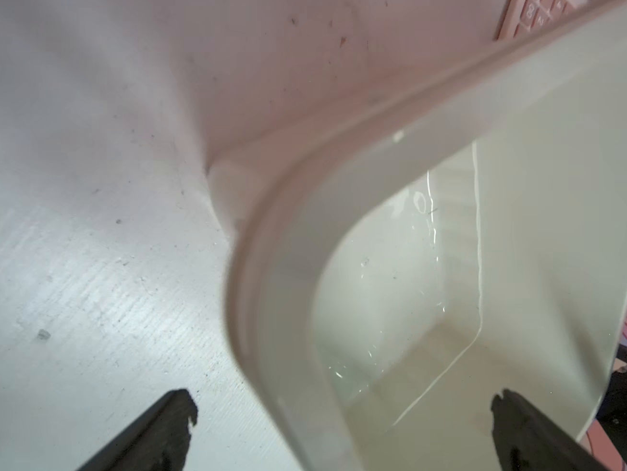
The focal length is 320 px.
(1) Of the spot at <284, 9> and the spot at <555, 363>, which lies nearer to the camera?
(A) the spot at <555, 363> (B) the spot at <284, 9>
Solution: B
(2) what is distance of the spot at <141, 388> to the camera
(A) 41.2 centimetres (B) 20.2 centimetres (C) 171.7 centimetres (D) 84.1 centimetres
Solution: B
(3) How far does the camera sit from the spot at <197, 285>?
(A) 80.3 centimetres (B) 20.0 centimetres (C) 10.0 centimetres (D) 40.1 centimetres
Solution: B
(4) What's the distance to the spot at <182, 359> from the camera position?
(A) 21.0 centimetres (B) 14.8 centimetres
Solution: A
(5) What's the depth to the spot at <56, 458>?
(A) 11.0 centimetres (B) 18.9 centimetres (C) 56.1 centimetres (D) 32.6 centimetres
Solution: B
